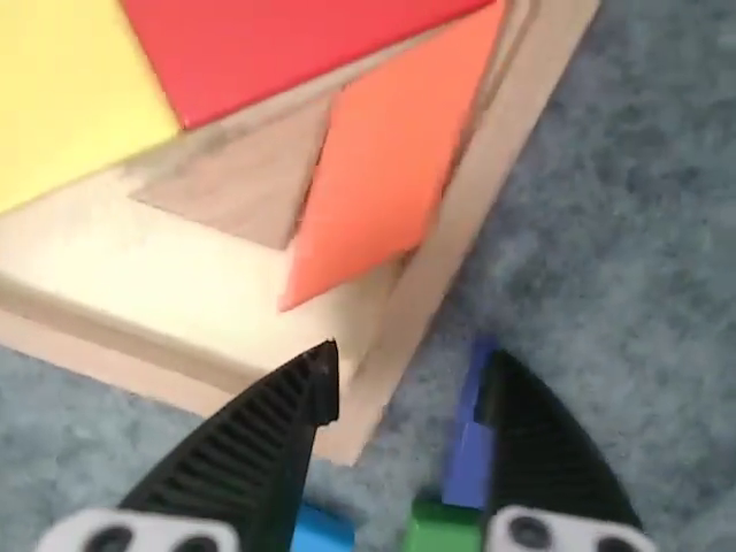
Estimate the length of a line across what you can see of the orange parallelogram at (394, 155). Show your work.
Physical span ≈ 2.6 cm
Edges: (328, 134), (449, 173)
Span in pixels = √((449 - 328)² + (173 - 134)²) = 127 px
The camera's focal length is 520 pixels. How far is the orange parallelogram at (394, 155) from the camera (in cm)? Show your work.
Depth = focal length · physical span / span in pixels = 520 · 2.6 / 127 = 10.6 cm
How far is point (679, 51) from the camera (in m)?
0.101
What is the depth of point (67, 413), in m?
0.140
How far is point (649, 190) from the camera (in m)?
0.111
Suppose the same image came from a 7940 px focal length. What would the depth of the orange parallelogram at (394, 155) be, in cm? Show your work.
Depth = focal length · physical span / span in pixels = 7940 · 2.6 / 127 = 162.6 cm
